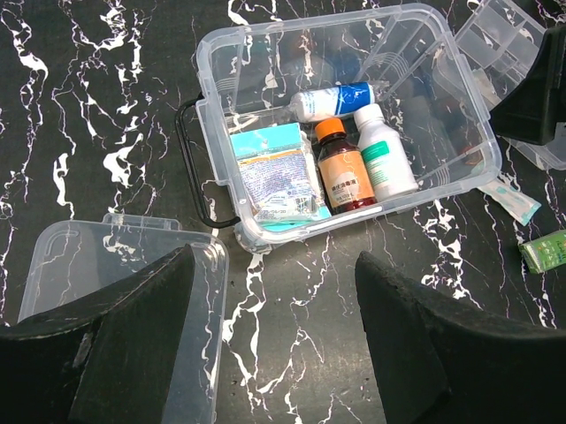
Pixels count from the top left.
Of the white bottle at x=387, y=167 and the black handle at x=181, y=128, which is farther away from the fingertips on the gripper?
the white bottle

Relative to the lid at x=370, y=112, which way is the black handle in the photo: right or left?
left

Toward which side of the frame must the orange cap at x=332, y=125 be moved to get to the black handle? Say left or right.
left

